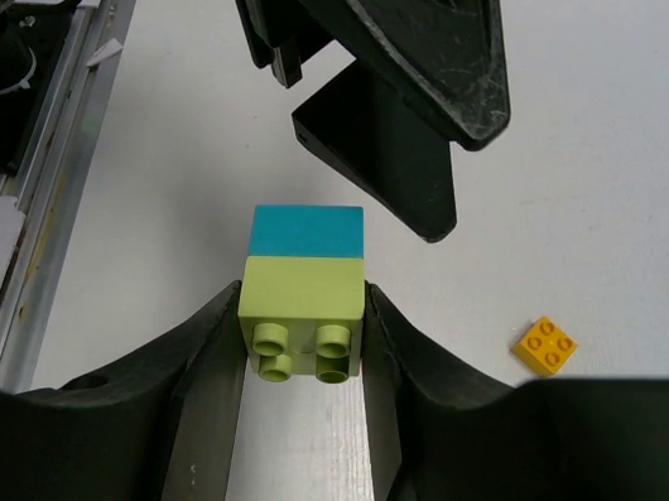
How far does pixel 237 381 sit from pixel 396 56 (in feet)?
0.289

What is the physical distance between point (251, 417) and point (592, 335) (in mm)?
269

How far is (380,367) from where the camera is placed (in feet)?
0.314

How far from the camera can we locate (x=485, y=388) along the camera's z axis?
0.074 metres

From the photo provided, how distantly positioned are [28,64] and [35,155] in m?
0.086

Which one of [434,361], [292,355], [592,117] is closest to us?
[434,361]

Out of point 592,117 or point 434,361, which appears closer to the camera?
point 434,361

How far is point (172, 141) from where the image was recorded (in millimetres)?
439

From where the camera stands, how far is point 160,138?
44.0 cm

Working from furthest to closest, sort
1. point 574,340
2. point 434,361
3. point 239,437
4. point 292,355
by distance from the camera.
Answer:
point 574,340, point 239,437, point 292,355, point 434,361

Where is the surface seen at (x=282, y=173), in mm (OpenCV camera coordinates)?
(-46, -68, 434)

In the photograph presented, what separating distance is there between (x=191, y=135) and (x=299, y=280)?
35.7 cm

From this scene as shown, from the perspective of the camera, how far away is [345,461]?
13.23 inches

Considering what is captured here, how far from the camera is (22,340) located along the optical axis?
0.354 metres

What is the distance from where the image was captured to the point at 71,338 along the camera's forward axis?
357mm

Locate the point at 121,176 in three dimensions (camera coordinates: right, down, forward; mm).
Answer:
(-183, -64, 420)

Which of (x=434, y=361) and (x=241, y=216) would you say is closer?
(x=434, y=361)

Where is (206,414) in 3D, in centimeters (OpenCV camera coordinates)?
(-2.4, 3.0, 9.1)

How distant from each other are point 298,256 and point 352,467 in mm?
250

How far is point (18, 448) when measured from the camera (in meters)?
0.041

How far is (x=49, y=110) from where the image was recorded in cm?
44.3

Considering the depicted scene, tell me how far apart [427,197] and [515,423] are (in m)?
0.147

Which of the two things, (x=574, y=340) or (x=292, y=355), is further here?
(x=574, y=340)
